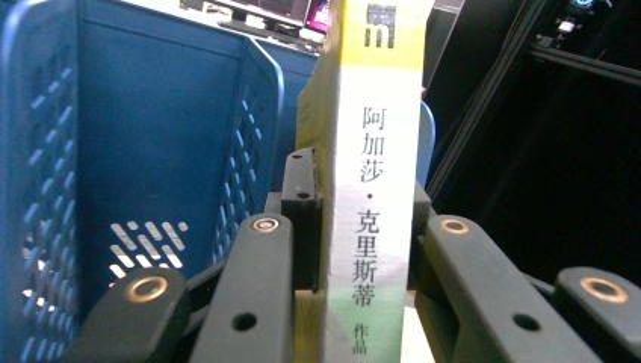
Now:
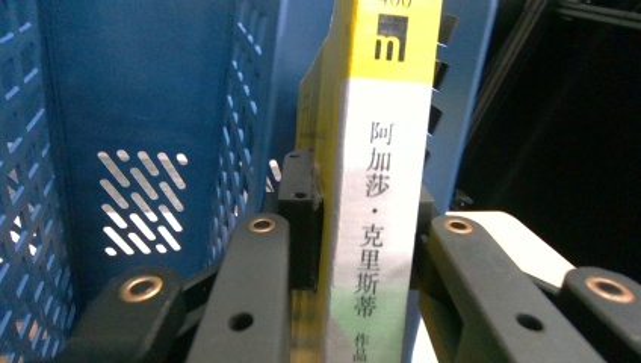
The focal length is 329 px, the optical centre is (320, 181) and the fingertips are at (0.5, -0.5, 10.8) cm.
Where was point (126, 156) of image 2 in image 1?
[135, 226]
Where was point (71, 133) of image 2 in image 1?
[91, 211]
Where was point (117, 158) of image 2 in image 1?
[127, 227]
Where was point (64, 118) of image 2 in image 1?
[86, 199]
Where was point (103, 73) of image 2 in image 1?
[122, 162]
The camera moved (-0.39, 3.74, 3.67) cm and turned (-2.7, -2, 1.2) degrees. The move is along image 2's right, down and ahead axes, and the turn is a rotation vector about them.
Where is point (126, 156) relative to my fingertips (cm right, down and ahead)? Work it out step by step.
Same point in image 1: (135, 226)
Lens distortion: small
With the camera's turn undone = (135, 226) rotated by (2.7, 2, -1.2) degrees = (152, 213)
Shift in y = 213 - 156 = 57 px
Pixels from centre = 213 - 181 = 32 px
Depth = (focal length * move down - pixels from centre * move ahead) / shift = (329 * 3.74 - 32 * 3.67) / 57 = (1230.46 - 117.44) / 57 = 1113.02 / 57 = 19.5 cm
Right of the camera = (x - centre x) * depth / focal length = (126 - 320) * 19.5 / 329 = -11.5 cm
Down from the camera = (y - centre y) * depth / focal length = (156 - 181) * 19.5 / 329 = -1.5 cm
Offset = (right, down, depth) - fingertips = (-11.5, -1.5, 19.5) - (0.5, -0.5, 10.8) = (-12.0, -1.0, 8.7) cm
Would closing now pinch that exact spot? no
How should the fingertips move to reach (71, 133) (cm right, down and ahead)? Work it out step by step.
Same point in image 1: (91, 211)
Lens distortion: small
With the camera's turn undone = (91, 211) rotated by (2.7, 2, -1.2) degrees = (109, 199)
Shift in y = 199 - 133 = 66 px
Pixels from centre = 199 - 181 = 18 px
Depth = (focal length * move down - pixels from centre * move ahead) / shift = (329 * 3.74 - 18 * 3.67) / 66 = (1230.46 - 66.06) / 66 = 1164.4 / 66 = 17.6 cm
Right of the camera ~ -13.5 cm
Down from the camera ~ -2.6 cm
Offset = (right, down, depth) - fingertips = (-13.5, -2.6, 17.6) - (0.5, -0.5, 10.8) = (-14.0, -2.1, 6.8) cm
Would closing now pinch that exact spot? no
